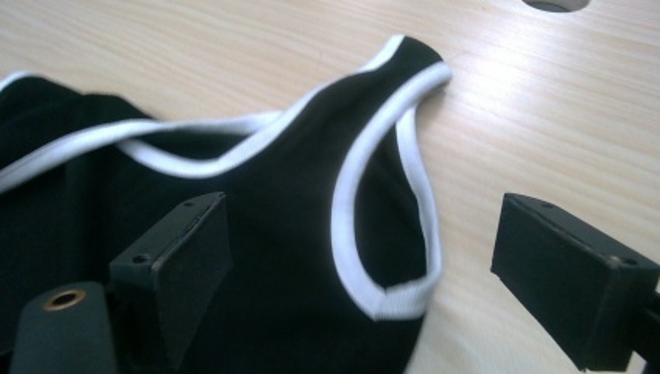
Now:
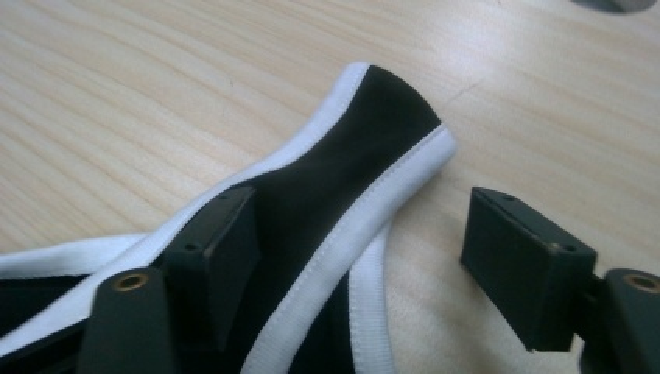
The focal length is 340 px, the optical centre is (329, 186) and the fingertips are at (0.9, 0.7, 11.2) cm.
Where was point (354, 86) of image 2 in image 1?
[395, 47]
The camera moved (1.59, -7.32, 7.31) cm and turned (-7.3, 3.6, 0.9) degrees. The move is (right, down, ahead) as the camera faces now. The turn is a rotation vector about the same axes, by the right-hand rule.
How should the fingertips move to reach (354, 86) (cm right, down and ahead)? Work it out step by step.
Match in image 1: (395, 47)
Lens distortion: small
Corrected for the turn = (395, 47) rotated by (7.3, -3.6, -0.9) degrees = (374, -6)
Shift in y = -6 - 86 = -92 px
Pixels from centre = -6 - 186 = -192 px
Depth = (focal length · move down - pixels from centre · move ahead) / shift = (340 · (-7.32) - (-192) · 7.31) / (-92) = (-2488.8 - (-1403.52)) / (-92) = -1085.28 / (-92) = 11.8 cm
Right of the camera = (x - centre x) · depth / focal length = (354 - 329) · 11.8 / 340 = 0.9 cm
Down from the camera = (y - centre y) · depth / focal length = (86 - 186) · 11.8 / 340 = -3.5 cm
Offset = (right, down, depth) - fingertips = (0.9, -3.5, 11.8) - (0.9, 0.7, 11.2) = (0.0, -4.2, 0.6) cm
Between the fingers? no
